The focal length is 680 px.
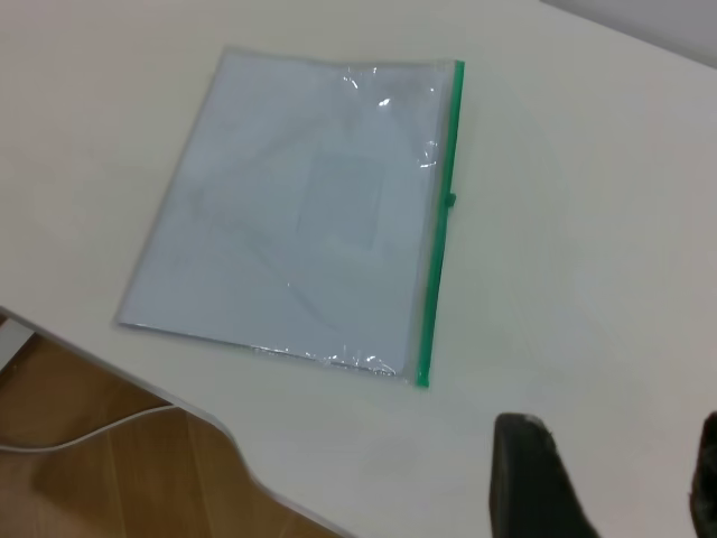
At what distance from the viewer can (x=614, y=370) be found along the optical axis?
20.17 inches

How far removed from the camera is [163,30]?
682 millimetres

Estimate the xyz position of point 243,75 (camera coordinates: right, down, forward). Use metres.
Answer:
(-0.104, -0.190, 0.653)

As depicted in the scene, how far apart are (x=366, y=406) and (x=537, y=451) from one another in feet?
1.278

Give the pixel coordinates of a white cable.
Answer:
(117,423)

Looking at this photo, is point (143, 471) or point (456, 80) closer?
point (456, 80)

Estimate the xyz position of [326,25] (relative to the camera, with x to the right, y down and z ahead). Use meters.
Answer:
(-0.026, -0.253, 0.695)

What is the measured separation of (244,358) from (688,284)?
1.161ft

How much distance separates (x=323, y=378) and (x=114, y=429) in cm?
93.9

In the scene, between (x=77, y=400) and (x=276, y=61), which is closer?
(x=276, y=61)

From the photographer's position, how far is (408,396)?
0.496m

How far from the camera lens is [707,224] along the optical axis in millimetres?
579

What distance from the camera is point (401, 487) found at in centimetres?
46.3

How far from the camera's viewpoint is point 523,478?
10.0 centimetres

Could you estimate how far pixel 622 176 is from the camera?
1.986ft

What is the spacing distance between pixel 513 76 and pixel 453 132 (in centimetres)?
9.9

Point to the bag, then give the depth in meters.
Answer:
(304, 214), 0.574 meters

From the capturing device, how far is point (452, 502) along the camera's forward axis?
0.459 m

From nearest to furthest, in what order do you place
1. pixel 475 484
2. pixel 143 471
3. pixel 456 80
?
1. pixel 475 484
2. pixel 456 80
3. pixel 143 471
